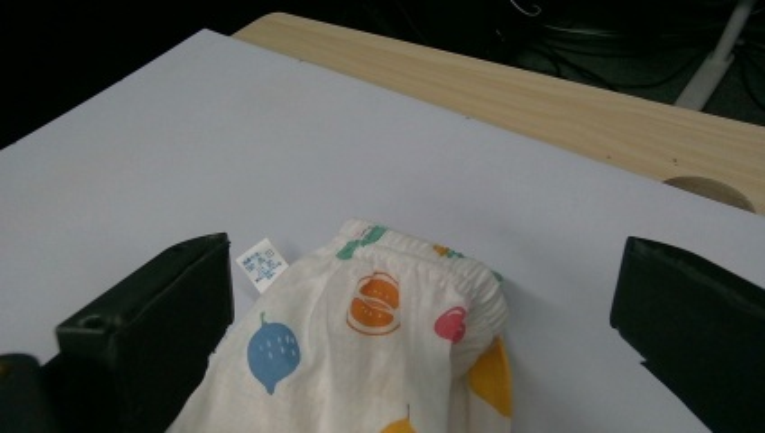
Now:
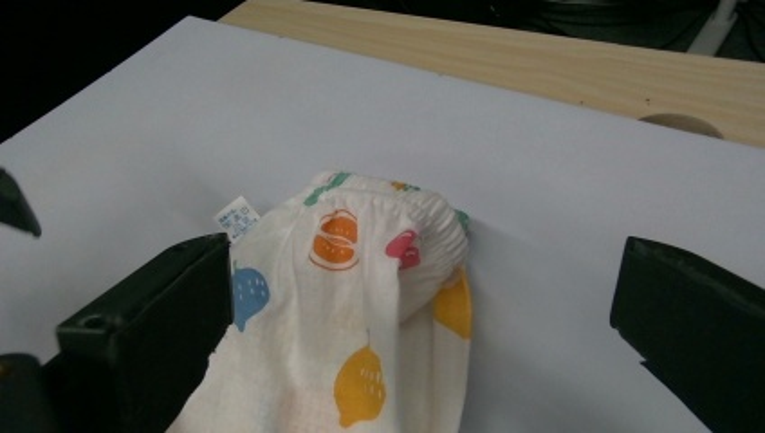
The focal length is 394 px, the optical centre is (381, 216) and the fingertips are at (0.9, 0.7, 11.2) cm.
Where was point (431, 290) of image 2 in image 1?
[471, 361]
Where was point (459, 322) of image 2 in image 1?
[496, 395]
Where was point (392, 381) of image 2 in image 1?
out of view
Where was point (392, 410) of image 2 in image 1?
out of view
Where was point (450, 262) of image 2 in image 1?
[491, 333]
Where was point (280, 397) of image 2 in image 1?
out of view
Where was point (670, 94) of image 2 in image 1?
[697, 156]
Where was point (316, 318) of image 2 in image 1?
[351, 386]
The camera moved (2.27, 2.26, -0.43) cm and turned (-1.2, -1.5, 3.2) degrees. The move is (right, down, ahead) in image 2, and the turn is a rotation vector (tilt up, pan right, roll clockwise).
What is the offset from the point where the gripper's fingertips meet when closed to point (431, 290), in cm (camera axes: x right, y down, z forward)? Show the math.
In image 1: (471, 361)
Lens distortion: small
Without the rotation = (471, 361) rotated by (1.2, 1.5, -3.2) degrees = (489, 347)
Parallax in x = 489 − 431 = 58 px
Pixels from centre = 489 − 381 = 108 px
Depth = (focal length × move right − pixels from centre × move ahead) / parallax = (394 × 2.27 − 108 × (-0.43)) / 58 = (894.38 − (-46.44)) / 58 = 940.82 / 58 = 16.2 cm
Right of the camera = (x − centre x) × depth / focal length = (431 − 381) × 16.2 / 394 = 2.1 cm
Down from the camera = (y − centre y) × depth / focal length = (290 − 216) × 16.2 / 394 = 3.0 cm
From the fingertips = (right, down, depth) − fingertips = (2.1, 3.0, 16.2) − (0.9, 0.7, 11.2) = (1.2, 2.3, 5.0) cm
Between the fingers? no
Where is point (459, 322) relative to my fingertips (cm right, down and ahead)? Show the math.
In image 1: (496, 395)
Lens distortion: small
Without the rotation = (496, 395) rotated by (1.2, 1.5, -3.2) degrees = (516, 380)
Parallax in y = 380 − 322 = 58 px
Pixels from centre = 380 − 216 = 164 px
Depth = (focal length × move down − pixels from centre × move ahead) / parallax = (394 × 2.26 − 164 × (-0.43)) / 58 = (890.44 − (-70.52)) / 58 = 960.96 / 58 = 16.6 cm
Right of the camera = (x − centre x) × depth / focal length = (459 − 381) × 16.6 / 394 = 3.3 cm
Down from the camera = (y − centre y) × depth / focal length = (322 − 216) × 16.6 / 394 = 4.5 cm
From the fingertips = (right, down, depth) − fingertips = (3.3, 4.5, 16.6) − (0.9, 0.7, 11.2) = (2.4, 3.8, 5.4) cm
Between the fingers? no
